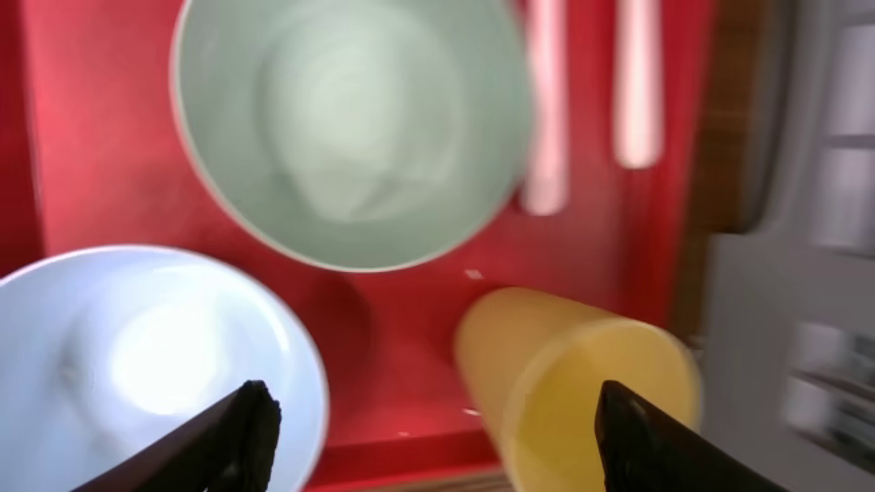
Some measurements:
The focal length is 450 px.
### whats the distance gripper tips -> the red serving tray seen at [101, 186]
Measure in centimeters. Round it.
16 centimetres.

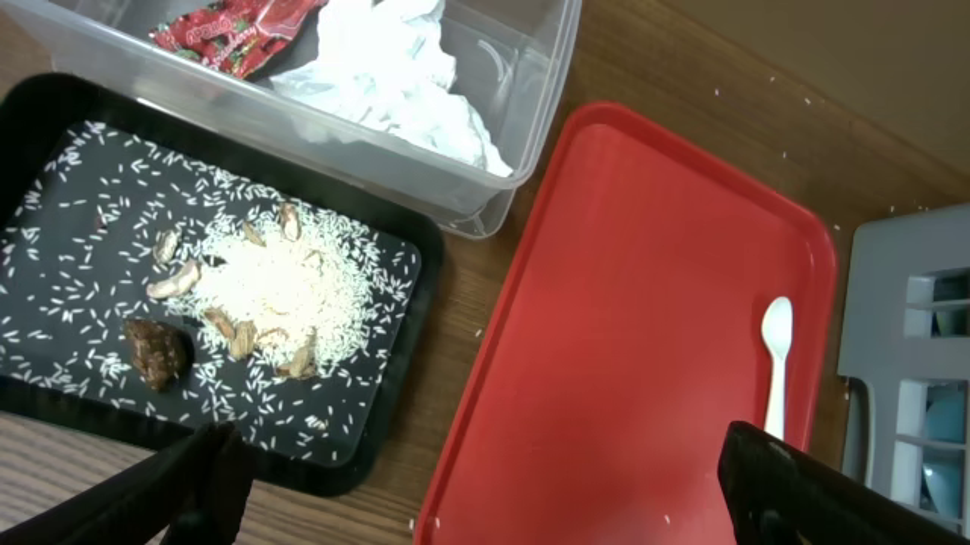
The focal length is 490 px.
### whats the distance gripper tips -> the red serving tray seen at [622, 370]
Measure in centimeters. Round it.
32 centimetres.

